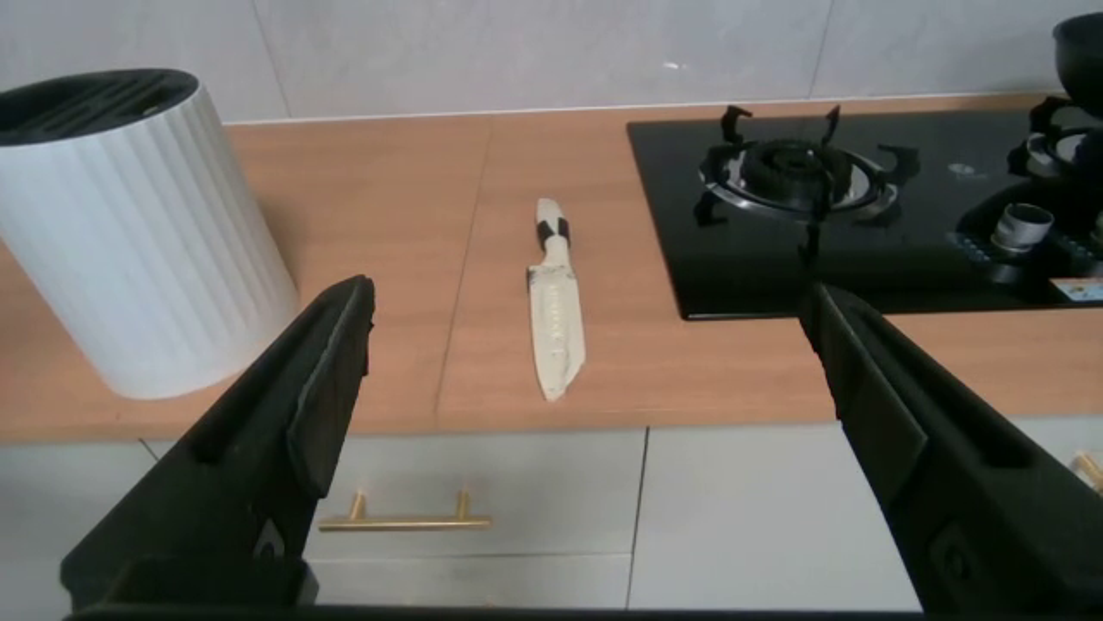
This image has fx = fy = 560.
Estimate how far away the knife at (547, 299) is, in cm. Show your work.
Actual span: about 4.1 cm
Edges: (529, 301), (577, 297)
Apparent span = sqrt((577 - 529)^2 + (301 - 297)^2) = 48 px
Depth = focal length * actual span / apparent span = 560 * 4.1 / 48 = 47.8 cm
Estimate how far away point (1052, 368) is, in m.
0.418
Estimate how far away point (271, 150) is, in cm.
78.0
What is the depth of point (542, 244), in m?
0.551
